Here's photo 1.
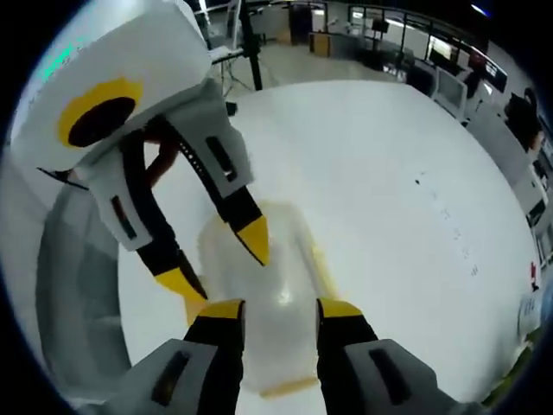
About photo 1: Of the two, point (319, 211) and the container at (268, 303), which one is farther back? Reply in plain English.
Between point (319, 211) and the container at (268, 303), the one lying at greater depth is point (319, 211).
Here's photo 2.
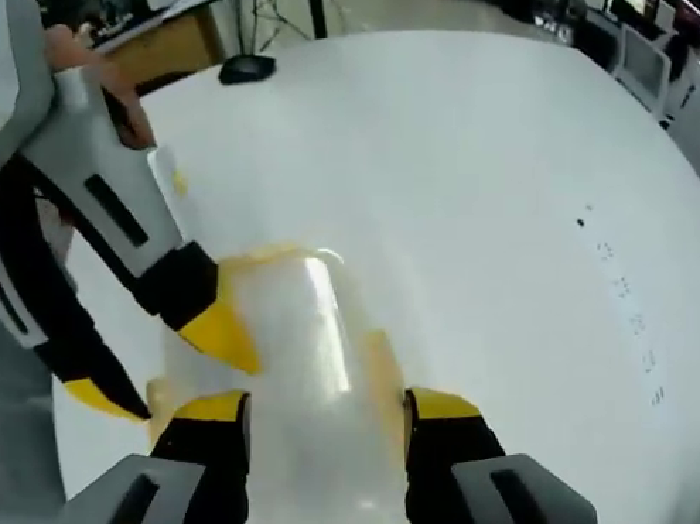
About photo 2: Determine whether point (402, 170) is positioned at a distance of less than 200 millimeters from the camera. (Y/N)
N.
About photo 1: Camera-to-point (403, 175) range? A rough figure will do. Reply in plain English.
The range from the camera to point (403, 175) is 282 millimeters.
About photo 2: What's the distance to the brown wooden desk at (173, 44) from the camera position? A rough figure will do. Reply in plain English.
The brown wooden desk at (173, 44) appears at a camera distance of 1051 millimeters.
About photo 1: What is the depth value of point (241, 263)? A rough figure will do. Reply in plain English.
Along the camera's viewing axis, point (241, 263) is 230 millimeters out.
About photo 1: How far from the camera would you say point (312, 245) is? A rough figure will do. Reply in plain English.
Point (312, 245) has a depth from the camera of 235 millimeters.
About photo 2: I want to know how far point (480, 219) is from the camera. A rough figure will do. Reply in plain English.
Point (480, 219) lies at roughly 250 millimeters from the camera.
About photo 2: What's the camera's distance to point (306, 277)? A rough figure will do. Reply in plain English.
In camera coordinates, point (306, 277) has a depth of 233 millimeters.
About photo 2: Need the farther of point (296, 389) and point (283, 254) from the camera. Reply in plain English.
Measured from the camera, the farther of point (296, 389) and point (283, 254) is point (283, 254).
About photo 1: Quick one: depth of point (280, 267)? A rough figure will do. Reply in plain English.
The camera sees point (280, 267) at a depth of 224 millimeters.
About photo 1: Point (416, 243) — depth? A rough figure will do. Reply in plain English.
The distance between the camera and point (416, 243) comes out to 216 millimeters.
